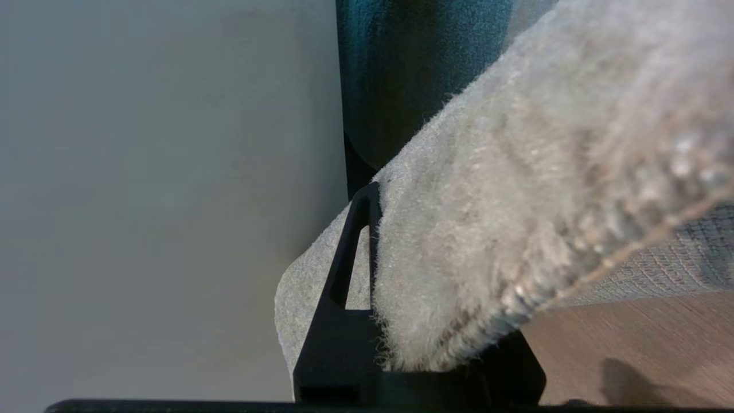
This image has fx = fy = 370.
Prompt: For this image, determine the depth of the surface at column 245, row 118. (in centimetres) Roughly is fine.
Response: Somewhere near 20 centimetres.

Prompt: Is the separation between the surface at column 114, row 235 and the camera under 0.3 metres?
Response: Yes

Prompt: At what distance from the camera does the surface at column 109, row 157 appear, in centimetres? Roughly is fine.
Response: Close to 15 centimetres.

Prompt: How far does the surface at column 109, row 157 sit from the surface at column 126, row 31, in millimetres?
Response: Roughly 52 millimetres in a straight line.

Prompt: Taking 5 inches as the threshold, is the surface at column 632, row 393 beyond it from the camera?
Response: Yes

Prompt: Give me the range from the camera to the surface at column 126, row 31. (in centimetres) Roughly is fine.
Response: Roughly 15 centimetres from the viewpoint.

